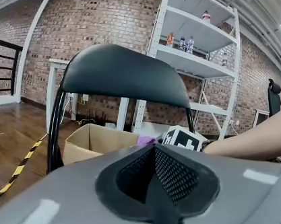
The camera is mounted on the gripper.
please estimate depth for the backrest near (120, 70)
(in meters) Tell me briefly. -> The backrest near (120, 70) has a depth from the camera of 0.29 m.
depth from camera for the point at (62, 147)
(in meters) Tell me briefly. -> The point at (62, 147) lies at roughly 0.83 m from the camera.
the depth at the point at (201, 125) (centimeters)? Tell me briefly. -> In this image, the depth of the point at (201, 125) is roughly 159 cm.
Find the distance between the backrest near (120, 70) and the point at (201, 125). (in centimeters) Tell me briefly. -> Going straight from the backrest near (120, 70) to the point at (201, 125) covers 175 cm.
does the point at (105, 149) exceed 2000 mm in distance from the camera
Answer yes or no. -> No.
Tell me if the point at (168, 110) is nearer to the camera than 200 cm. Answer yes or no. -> Yes.
